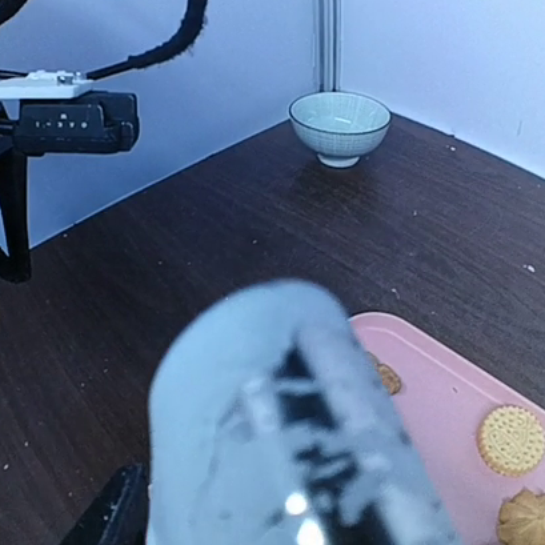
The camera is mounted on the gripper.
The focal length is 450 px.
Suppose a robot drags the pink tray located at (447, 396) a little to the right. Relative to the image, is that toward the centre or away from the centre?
Away from the centre.
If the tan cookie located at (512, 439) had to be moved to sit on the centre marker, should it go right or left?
Left.
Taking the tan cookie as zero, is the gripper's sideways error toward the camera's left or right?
Left.
